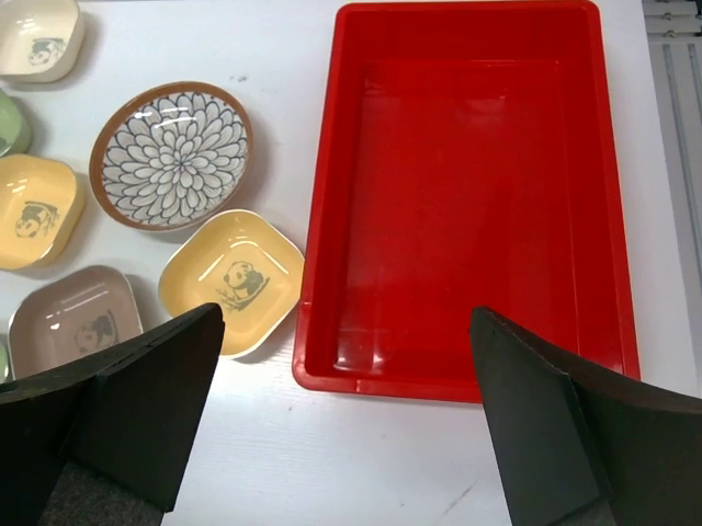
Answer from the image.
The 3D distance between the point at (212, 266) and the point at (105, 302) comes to 13.1 centimetres.
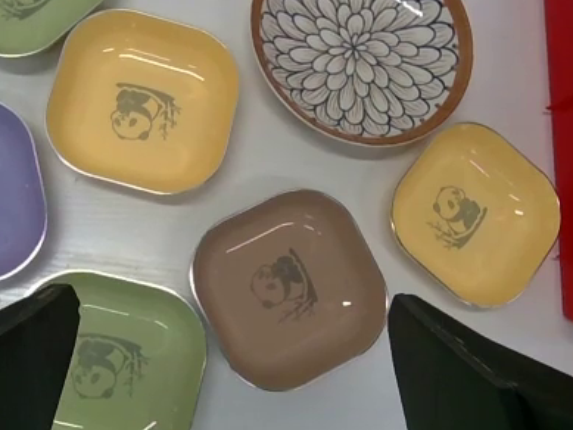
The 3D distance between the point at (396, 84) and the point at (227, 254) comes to 22.7 centimetres.
